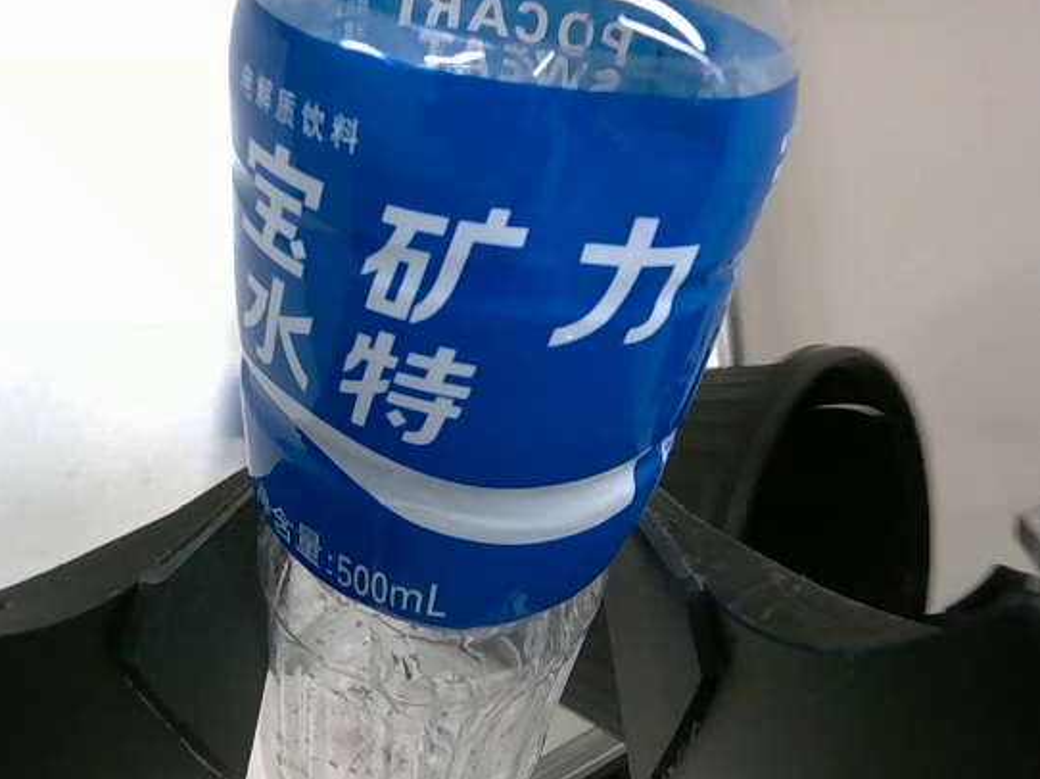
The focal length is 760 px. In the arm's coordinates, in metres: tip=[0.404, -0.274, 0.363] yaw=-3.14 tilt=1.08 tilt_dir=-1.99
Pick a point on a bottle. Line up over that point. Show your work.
Bottle: pixel (513, 131)
Going straight down, the gripper lands at: (93, 439)
Offset right in the picture ≈ -0.044 m (measured in the arm's xy plane; from this camera angle, the point appears right of the landing spot)
Offset up in the picture ≈ 0.035 m
Picture right, in the arm's axes = (cos(yaw), sin(yaw)) = (cos(-3.14), sin(-3.14)) = (-1.000, -0.002)
Picture up, in the arm's axes = (-sin(yaw), cos(yaw)) = (0.002, -1.000)
Move = offset right * picture right + offset up * picture up = -0.044 * (-1.000, -0.002) + 0.035 * (0.002, -1.000) = (0.044, -0.035) m
Goal = tip + move = (0.404, -0.274) + (0.044, -0.035) = (0.448, -0.309) m
Distance to move = sqrt(0.044^2 + (-0.035)^2) = 0.056 m
Lined up already (within 0.02 m)? 0.056 >= 0.02, so no
